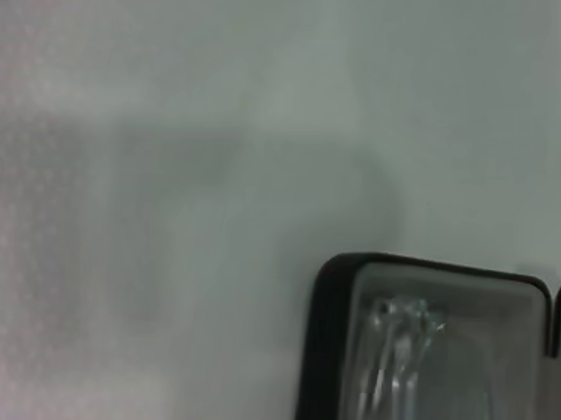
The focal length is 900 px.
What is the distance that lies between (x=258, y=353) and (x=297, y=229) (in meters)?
0.03

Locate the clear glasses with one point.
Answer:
[404, 419]

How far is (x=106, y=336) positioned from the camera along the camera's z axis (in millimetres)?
166

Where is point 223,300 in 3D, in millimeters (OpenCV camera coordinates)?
(-11, 18, 179)

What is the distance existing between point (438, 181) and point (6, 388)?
0.348ft

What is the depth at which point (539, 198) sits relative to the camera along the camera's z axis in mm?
233

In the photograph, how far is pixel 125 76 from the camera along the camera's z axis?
0.550ft

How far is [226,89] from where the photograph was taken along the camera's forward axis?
180 millimetres

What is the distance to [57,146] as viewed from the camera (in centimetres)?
16.1

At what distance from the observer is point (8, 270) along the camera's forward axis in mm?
156

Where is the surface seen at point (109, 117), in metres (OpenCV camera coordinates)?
(-0.031, -0.017, 0.166)

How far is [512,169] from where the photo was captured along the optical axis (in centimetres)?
22.7

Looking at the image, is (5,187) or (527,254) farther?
(527,254)

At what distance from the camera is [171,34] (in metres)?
0.17

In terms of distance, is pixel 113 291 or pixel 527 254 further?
pixel 527 254

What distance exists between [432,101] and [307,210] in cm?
4.5

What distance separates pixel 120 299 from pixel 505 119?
4.37 inches
